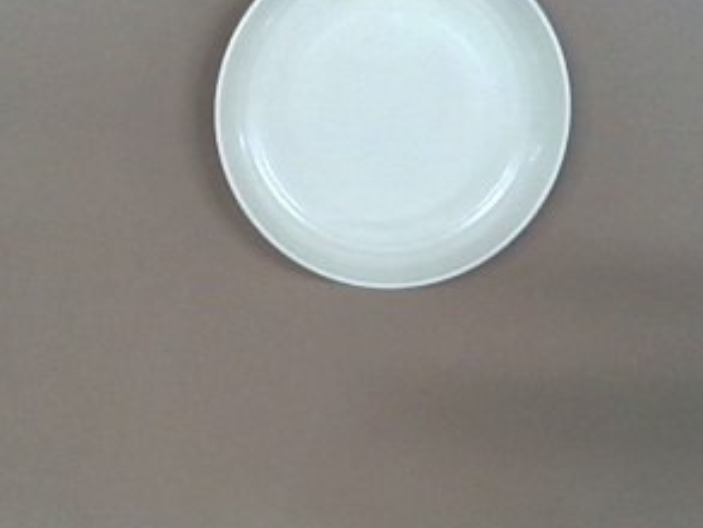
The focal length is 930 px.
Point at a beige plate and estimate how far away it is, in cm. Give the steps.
Location: (392, 111)
Endpoints: (214, 111), (572, 111)
Apparent size = 572 - 214 = 358 px
Actual size ≈ 20.0 cm
Distance = focal length * actual size / apparent size = 930 * 20.0 / 358 = 52.0 cm
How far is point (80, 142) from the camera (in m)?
0.546
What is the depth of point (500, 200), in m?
0.542
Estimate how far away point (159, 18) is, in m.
0.529
